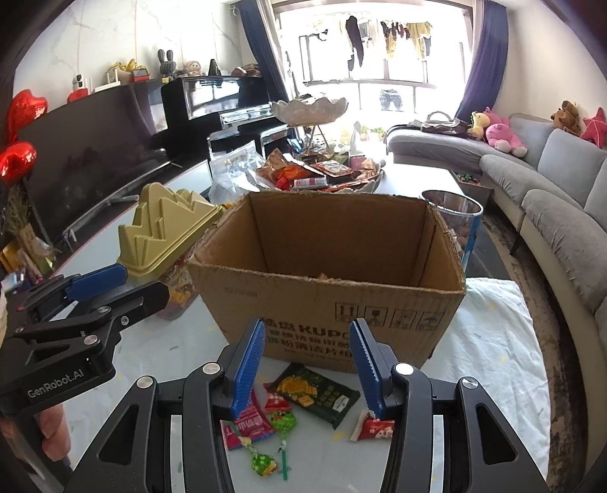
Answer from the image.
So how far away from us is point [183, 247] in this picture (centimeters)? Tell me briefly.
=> Looks like 31.7 cm.
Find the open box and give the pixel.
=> [326, 296]
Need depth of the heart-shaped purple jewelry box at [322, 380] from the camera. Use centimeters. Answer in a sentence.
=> There isn't a heart-shaped purple jewelry box in this view.
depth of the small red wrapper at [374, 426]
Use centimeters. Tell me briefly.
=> Looks like 17.5 cm.
